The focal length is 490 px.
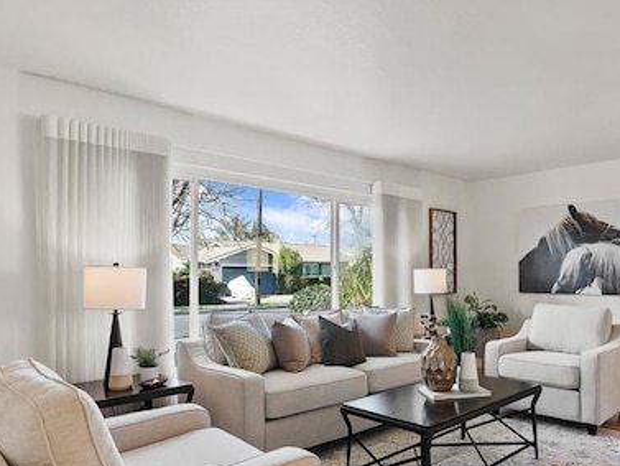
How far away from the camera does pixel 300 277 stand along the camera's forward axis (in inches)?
178

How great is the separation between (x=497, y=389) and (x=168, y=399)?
216 centimetres

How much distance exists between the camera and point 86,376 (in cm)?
310

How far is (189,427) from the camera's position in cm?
227

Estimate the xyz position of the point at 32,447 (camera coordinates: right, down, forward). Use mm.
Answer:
(-684, 535, 1247)

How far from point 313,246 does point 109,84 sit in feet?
7.13

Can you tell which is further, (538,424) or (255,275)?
(255,275)

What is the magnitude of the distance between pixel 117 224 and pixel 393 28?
2126mm

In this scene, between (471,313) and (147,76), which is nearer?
(147,76)

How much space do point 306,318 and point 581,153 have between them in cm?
317

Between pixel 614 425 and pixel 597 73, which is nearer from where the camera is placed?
pixel 597 73

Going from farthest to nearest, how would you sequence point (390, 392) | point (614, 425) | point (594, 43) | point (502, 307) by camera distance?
point (502, 307), point (614, 425), point (390, 392), point (594, 43)

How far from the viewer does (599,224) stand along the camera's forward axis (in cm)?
481

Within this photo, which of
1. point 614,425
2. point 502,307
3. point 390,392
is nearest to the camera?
point 390,392

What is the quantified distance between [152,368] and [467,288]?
13.7 ft

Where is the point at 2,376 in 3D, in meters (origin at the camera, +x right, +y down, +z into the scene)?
(-0.88, 0.42, 1.48)

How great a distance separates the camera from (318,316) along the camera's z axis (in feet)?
12.4

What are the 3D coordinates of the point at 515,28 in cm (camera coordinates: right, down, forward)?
(99, -97, 231)

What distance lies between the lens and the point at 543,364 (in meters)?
3.47

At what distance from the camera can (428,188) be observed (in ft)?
18.5

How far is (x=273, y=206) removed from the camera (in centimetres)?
441

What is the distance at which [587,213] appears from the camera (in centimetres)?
491

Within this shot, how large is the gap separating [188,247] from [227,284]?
443mm
